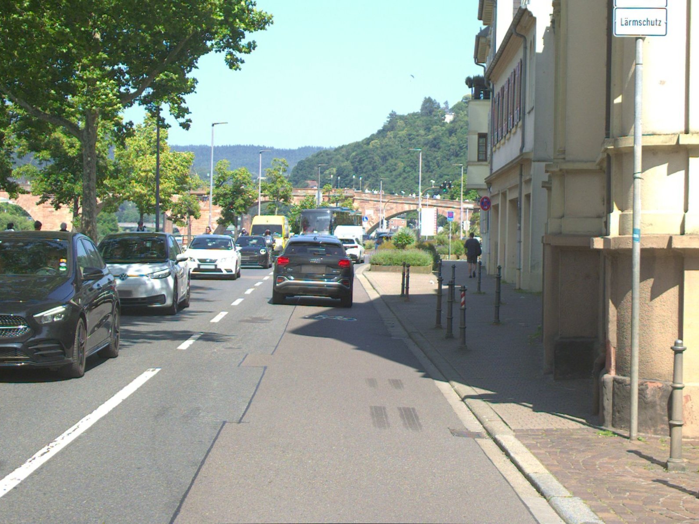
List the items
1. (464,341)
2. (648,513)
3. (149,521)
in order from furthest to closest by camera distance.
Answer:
(464,341)
(648,513)
(149,521)

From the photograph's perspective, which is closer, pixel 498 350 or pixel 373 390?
pixel 373 390

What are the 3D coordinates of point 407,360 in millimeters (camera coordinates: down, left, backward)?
(1282, -765, -19606)

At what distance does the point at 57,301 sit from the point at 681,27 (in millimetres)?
7123

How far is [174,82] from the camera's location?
46907 millimetres

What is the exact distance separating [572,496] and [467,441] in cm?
295

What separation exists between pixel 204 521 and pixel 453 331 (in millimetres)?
16939

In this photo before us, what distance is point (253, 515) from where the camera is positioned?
8.42 meters

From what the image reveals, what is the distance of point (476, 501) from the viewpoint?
29.8 feet

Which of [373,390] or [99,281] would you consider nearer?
[373,390]

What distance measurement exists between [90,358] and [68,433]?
4206 mm

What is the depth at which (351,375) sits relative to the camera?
673 inches

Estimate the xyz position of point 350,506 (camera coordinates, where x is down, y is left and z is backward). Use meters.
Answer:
(1.43, -0.01, -8.79)

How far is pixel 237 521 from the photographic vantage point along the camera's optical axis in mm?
8144

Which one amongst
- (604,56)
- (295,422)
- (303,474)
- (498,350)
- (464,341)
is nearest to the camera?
(303,474)

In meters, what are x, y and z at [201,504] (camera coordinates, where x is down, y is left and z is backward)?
(1.41, 0.87, -8.75)

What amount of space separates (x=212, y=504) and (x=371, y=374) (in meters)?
8.54

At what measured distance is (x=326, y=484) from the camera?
31.5 ft

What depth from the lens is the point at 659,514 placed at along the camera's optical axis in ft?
28.7

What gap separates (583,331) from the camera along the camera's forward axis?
644 inches

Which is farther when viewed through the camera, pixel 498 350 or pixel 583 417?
pixel 498 350

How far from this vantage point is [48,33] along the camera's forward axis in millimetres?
35546

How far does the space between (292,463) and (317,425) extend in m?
2.18
